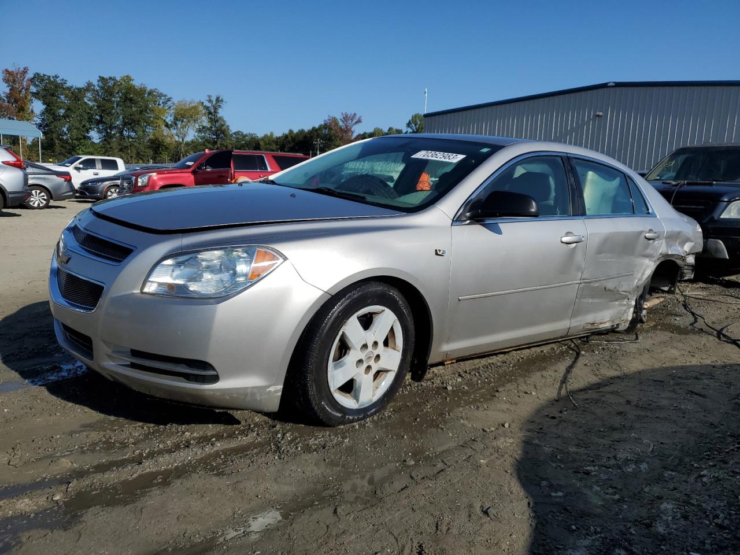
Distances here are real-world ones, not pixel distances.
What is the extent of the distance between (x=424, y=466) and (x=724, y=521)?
4.04 feet

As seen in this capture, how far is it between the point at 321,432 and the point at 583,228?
2232 mm

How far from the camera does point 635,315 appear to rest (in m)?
4.84

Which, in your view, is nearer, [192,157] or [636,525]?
[636,525]

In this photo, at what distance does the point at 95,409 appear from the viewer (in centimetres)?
313

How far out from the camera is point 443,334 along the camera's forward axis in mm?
3312

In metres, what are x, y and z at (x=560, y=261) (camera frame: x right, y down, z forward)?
(1.22, -0.10, 3.79)

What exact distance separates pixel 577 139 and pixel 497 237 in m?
20.5

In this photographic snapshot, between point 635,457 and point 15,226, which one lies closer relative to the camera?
point 635,457

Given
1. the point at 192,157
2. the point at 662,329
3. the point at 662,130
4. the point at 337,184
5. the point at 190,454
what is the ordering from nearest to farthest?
the point at 190,454
the point at 337,184
the point at 662,329
the point at 192,157
the point at 662,130

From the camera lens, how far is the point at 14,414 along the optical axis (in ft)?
9.93

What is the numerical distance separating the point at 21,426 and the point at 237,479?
1207 mm

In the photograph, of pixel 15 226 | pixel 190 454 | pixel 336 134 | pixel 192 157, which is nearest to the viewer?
pixel 190 454

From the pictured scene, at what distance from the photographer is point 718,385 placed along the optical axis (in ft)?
12.9

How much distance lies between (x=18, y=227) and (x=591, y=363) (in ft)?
34.9

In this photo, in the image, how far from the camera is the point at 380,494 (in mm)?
2475

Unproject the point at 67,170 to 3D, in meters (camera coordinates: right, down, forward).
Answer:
(-10.86, -3.84, 21.28)

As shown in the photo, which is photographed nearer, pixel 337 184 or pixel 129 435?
pixel 129 435

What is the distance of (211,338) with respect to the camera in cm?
251

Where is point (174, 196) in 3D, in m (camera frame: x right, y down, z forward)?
(-1.09, -0.45, 3.31)

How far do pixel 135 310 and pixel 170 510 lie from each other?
2.75 ft

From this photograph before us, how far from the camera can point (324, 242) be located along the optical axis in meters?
2.78

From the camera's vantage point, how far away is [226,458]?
2701 millimetres
